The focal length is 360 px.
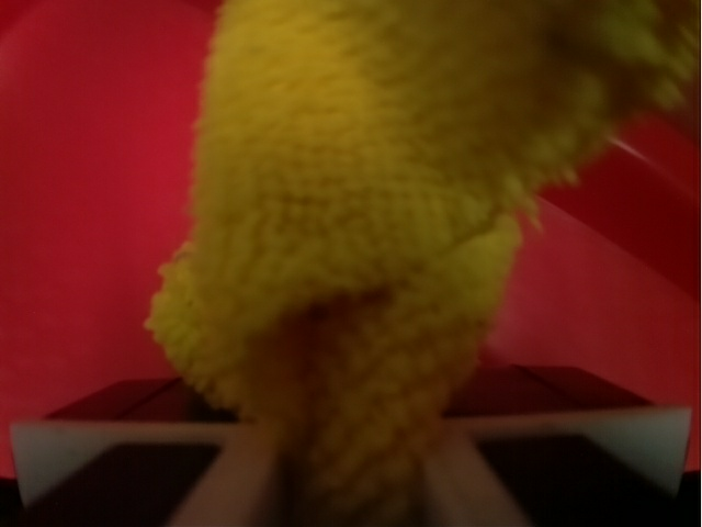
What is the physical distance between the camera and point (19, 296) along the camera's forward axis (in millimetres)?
92

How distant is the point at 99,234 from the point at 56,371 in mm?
38

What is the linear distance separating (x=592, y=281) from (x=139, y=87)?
13.4 centimetres

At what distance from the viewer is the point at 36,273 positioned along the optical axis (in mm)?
93

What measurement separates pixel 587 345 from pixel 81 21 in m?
0.17

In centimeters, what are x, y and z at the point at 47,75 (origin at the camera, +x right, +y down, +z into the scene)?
(-8.3, -5.7, 9.6)

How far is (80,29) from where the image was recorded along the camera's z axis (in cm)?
9.7

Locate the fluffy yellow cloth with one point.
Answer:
[373, 198]

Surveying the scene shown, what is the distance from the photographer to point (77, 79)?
9.6 cm

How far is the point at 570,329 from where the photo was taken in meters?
0.09

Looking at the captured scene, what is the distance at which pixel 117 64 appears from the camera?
9.7 centimetres

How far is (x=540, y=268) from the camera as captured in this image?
0.302ft

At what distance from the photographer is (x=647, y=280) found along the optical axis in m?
0.09

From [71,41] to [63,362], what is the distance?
93mm

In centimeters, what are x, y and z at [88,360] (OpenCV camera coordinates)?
(-6.4, 2.4, 9.1)
